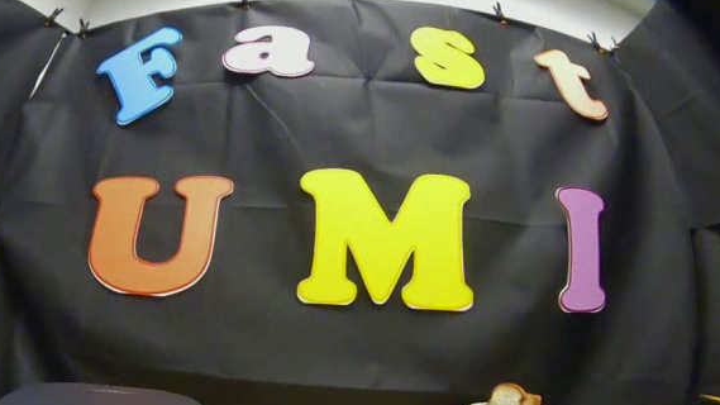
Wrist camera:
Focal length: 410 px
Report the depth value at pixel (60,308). Roughly 59.9 cm from the viewpoint.
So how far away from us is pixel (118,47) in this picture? 94.4 cm.
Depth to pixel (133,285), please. Somewhere near 65.4 cm.
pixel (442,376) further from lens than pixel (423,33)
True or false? False.
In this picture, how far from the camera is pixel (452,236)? Approximately 75.3 cm.
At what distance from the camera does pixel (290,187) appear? Somewhere near 77.7 cm.
